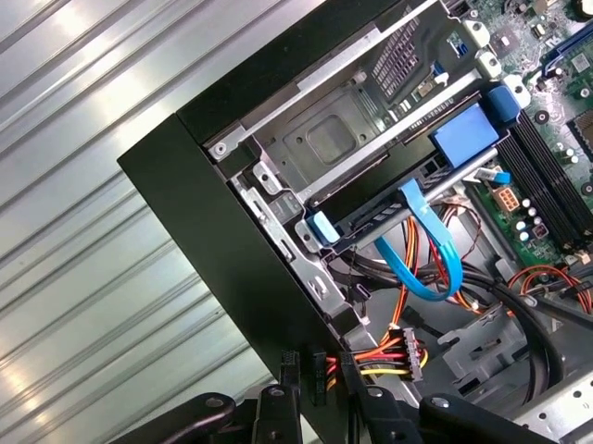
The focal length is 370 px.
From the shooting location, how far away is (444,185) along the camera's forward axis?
0.188 metres

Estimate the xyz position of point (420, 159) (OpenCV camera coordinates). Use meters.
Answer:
(0.061, -0.033, 0.181)

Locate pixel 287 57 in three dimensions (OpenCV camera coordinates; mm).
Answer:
(-4, -74, 160)

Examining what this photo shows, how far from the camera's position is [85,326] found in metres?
0.352

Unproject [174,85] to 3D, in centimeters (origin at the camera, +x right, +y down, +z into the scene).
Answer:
(-11.2, -13.1, 33.6)

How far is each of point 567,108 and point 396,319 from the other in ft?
0.786

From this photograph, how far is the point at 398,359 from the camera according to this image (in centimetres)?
17.2

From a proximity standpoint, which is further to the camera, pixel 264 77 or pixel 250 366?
pixel 250 366

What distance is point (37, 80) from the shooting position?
33.6 cm

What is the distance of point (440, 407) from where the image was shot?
0.102 m

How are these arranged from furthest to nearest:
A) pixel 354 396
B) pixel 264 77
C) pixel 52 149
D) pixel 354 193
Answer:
pixel 52 149 > pixel 354 193 > pixel 264 77 > pixel 354 396

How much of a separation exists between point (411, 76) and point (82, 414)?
0.422 metres

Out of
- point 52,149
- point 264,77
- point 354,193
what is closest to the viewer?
point 264,77

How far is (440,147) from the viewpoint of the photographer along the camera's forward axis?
17.8 cm

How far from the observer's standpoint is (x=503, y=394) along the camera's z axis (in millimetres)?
302

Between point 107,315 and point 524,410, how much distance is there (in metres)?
0.342

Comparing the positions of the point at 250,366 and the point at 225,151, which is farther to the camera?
the point at 250,366

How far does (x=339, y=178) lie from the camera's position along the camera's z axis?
0.187m

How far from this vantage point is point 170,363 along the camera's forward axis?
0.352 meters

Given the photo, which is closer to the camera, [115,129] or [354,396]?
[354,396]

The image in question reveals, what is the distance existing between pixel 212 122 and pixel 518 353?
335mm

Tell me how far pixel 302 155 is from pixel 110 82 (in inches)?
7.51
